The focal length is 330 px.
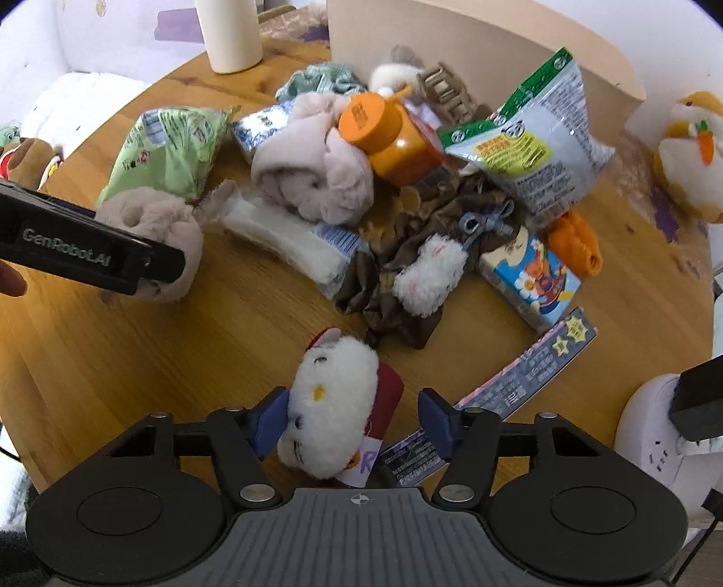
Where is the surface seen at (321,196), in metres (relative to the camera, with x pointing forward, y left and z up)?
(0.186, 0.021, 0.067)

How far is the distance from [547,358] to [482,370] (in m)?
0.041

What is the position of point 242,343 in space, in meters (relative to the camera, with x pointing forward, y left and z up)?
(0.195, 0.071, -0.020)

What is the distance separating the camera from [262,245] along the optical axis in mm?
203

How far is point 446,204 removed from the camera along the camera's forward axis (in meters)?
0.187

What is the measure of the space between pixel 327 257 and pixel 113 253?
120mm

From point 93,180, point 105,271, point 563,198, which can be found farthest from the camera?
point 93,180

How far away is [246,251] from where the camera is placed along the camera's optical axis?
0.701 feet

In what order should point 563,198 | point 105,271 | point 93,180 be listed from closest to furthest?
point 105,271, point 563,198, point 93,180

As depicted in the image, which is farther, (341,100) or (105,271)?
(341,100)

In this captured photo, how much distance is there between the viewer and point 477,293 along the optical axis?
0.679ft

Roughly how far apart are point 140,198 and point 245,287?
0.089m

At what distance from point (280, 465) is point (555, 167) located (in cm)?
23.0

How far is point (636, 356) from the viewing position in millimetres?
189

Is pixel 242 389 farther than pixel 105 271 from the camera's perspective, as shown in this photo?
Yes

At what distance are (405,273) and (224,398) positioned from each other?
0.128 meters

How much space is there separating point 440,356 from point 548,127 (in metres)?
0.150

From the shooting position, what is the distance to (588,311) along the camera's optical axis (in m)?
0.199

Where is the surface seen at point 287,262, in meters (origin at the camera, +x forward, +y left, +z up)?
(0.201, 0.044, 0.030)

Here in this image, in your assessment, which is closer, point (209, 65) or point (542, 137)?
point (542, 137)

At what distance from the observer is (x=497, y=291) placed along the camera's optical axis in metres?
0.207

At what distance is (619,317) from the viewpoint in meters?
0.197

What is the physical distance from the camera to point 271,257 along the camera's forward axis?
21.2 centimetres
